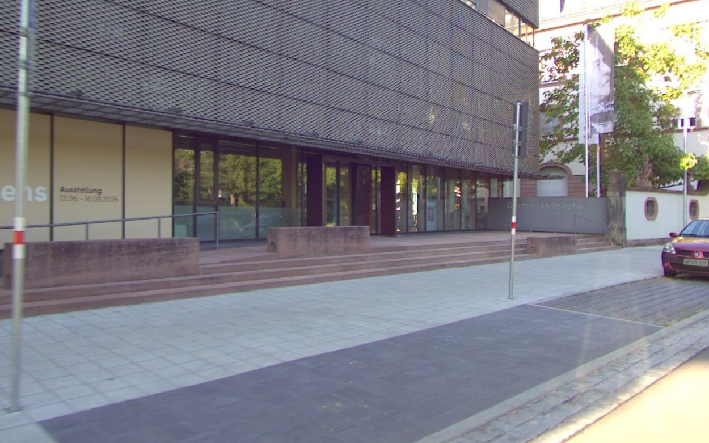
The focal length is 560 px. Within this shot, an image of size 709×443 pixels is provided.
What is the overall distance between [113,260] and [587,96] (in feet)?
78.5

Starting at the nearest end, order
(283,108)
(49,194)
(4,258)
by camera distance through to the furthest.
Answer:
(4,258)
(49,194)
(283,108)

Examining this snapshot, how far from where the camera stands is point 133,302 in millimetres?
8151

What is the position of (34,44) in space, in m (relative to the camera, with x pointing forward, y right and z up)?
(3.96, -2.40, 1.28)

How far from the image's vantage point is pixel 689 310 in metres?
9.19

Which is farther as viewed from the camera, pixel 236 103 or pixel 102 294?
pixel 236 103

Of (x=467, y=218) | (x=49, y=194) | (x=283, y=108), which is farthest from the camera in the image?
(x=467, y=218)

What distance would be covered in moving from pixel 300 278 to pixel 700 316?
6.30m

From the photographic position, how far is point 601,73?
25.9 m

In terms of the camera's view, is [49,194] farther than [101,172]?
No

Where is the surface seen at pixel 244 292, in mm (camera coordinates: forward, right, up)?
(9427, -1875, -1160)

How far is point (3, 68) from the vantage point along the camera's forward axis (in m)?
9.00

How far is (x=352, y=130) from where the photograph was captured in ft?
56.9

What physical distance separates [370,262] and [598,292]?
4570 mm

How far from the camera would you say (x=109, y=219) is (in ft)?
34.7

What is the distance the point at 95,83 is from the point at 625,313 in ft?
32.4

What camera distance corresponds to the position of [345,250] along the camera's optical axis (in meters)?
13.4

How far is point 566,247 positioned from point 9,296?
1714cm

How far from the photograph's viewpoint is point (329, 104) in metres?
16.5

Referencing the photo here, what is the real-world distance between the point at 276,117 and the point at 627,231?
16.3 m

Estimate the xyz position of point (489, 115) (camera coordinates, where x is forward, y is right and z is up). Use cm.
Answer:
(2571, 588, 450)

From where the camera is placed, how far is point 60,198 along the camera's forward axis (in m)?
10.6

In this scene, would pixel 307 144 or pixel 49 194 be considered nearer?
pixel 49 194
